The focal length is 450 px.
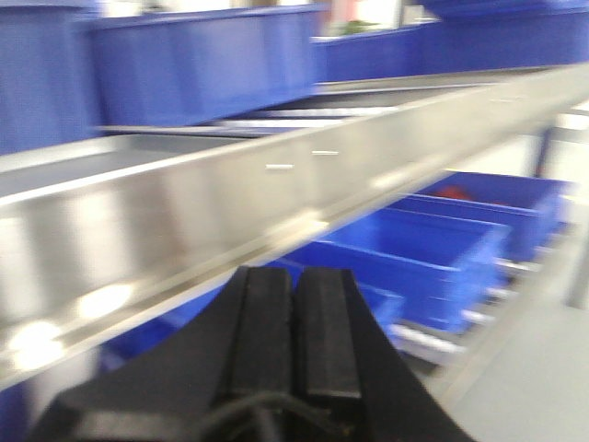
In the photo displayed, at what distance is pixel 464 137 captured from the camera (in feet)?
2.05

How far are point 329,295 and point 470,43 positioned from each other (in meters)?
1.20

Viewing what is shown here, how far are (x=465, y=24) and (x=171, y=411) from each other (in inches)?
49.31

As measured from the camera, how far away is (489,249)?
3.622ft

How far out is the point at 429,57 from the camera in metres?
1.23

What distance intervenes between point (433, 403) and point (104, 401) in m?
0.05

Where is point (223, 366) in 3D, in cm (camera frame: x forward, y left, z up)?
(7.4, 1.0, -2.7)

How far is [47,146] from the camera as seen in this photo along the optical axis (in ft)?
1.85

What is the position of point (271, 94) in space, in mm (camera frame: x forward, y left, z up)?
(811, 22, 190)

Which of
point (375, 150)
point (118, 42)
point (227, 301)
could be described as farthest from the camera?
point (118, 42)

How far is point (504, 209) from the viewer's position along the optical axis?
1280 millimetres

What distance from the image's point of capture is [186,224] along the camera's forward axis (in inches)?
12.08

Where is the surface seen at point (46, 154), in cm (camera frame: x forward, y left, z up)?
(55.8, 28.8, 5.7)

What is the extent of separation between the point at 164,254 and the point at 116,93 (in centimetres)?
49.0

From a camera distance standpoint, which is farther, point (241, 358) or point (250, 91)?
point (250, 91)

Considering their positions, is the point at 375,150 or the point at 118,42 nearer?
the point at 375,150

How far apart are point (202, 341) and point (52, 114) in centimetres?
56.9

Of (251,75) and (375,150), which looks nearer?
(375,150)

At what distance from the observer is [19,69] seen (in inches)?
20.19

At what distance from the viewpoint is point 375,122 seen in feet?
1.50

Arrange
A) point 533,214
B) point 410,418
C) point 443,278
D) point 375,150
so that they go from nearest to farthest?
point 410,418 → point 375,150 → point 443,278 → point 533,214

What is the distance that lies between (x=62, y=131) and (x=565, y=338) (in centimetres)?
161.4

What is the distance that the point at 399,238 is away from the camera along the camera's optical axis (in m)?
1.34
